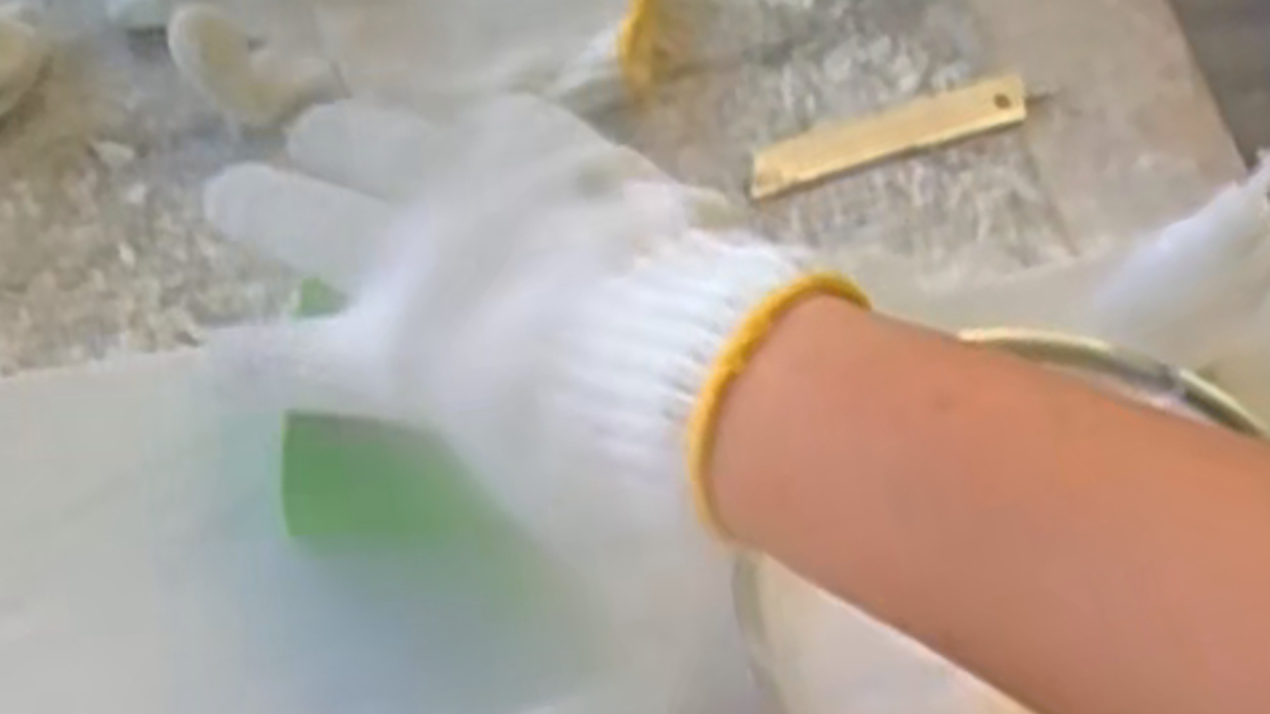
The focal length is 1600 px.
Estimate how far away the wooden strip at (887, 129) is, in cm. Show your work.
Edge pixels: (751, 176), (1026, 91)
Physical size ≈ 9.2 cm
Size in the image = √((1026 − 751)² + (176 − 91)²) = 288 px
Depth = focal length × physical size / size in the image = 1600 × 9.2 / 288 = 51.1 cm
